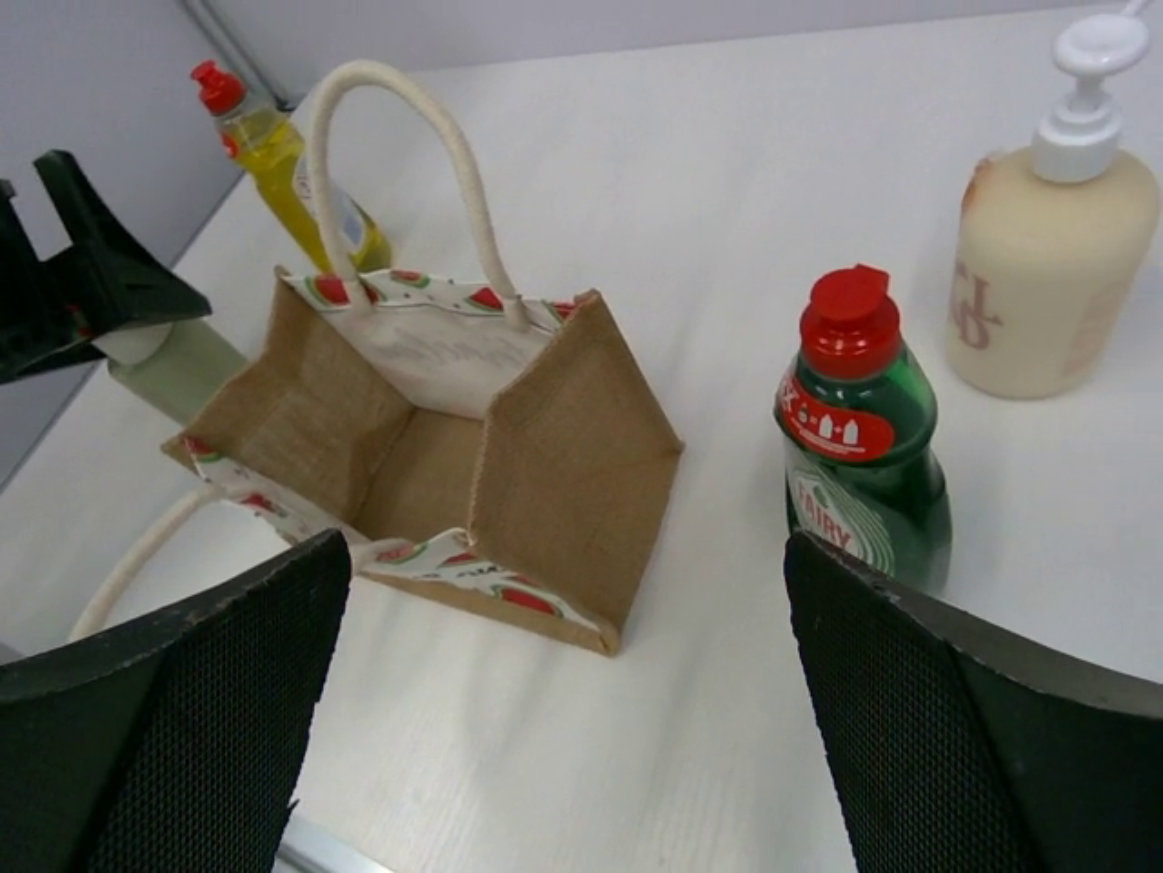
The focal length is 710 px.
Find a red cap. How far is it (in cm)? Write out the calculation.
Pixel: (849, 326)
Opposite edges: (845, 269), (854, 379)
Span in pixels = sqrt((854 - 845)^2 + (379 - 269)^2) = 110 px
Actual span: about 3.4 cm
Depth = focal length * actual span / span in pixels = 710 * 3.4 / 110 = 21.9 cm
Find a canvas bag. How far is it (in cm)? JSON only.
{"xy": [542, 410], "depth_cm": 31.8}
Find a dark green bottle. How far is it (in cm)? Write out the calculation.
Pixel: (854, 401)
Opposite edges: (788, 439), (934, 423)
Span in pixels = sqrt((934 - 788)^2 + (439 - 423)^2) = 147 px
Actual span: about 4.8 cm
Depth = focal length * actual span / span in pixels = 710 * 4.8 / 147 = 23.2 cm
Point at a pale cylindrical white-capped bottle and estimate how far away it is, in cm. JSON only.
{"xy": [1060, 213], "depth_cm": 29.4}
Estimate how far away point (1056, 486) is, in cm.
35.9
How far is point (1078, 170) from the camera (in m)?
0.284
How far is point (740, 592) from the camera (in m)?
0.387
